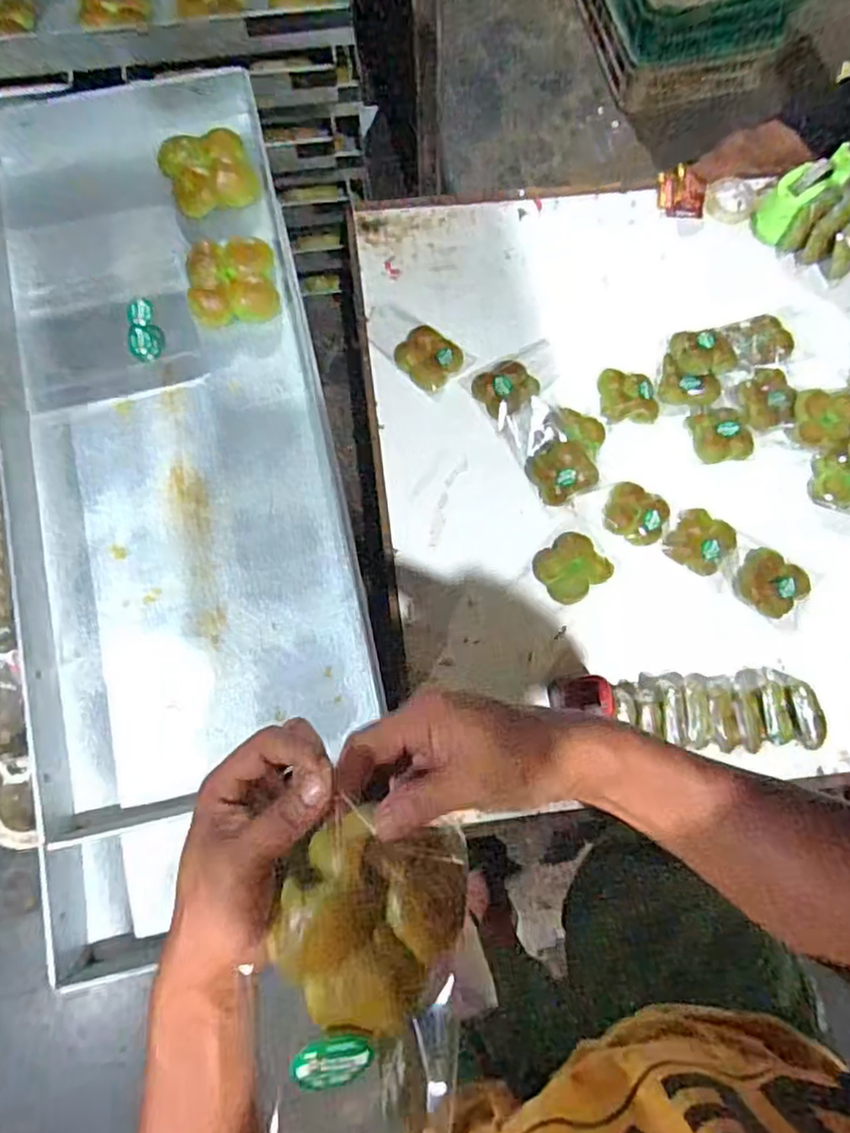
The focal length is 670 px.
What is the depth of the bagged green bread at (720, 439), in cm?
121.8
